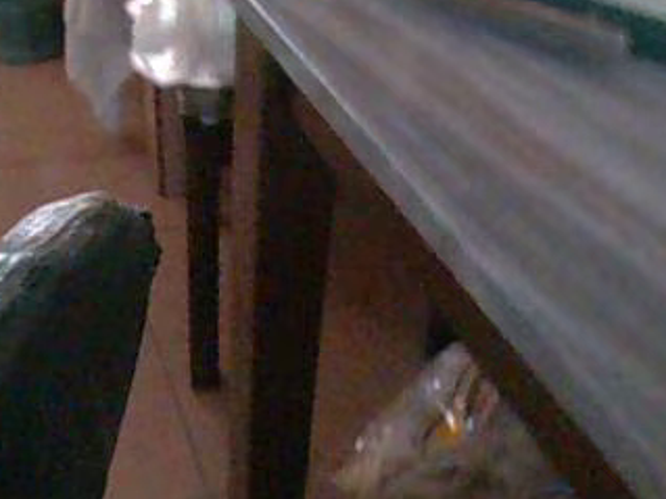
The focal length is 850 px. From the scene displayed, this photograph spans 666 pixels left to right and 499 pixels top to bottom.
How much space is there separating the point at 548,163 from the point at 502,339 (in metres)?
0.081

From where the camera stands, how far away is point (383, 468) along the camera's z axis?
100.3 cm

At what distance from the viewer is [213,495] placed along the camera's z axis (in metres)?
1.034

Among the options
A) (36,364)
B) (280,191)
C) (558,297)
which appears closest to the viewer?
(36,364)

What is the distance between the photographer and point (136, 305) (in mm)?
98

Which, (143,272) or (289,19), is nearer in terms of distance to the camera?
(143,272)

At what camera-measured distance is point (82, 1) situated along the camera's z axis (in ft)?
4.640

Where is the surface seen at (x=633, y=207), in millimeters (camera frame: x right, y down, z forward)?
(103, -14, 283)

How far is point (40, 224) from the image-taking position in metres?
0.088

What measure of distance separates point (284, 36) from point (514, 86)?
108 millimetres

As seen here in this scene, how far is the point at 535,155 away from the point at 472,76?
0.069m

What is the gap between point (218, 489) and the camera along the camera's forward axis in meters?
1.043

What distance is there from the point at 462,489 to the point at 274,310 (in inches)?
15.99

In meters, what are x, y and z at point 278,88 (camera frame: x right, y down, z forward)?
(-0.035, -0.104, 0.543)

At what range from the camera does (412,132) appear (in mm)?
317

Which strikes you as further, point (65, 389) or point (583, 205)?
point (583, 205)

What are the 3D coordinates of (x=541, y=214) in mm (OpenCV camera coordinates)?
(69, -12, 276)

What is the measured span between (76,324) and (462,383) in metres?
0.944

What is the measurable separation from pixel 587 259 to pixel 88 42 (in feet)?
4.439

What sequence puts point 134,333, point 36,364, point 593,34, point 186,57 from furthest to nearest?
1. point 186,57
2. point 593,34
3. point 134,333
4. point 36,364

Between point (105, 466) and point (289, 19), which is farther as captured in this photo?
point (289, 19)

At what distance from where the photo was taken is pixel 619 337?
0.229m

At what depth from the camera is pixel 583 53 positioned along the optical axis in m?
0.392
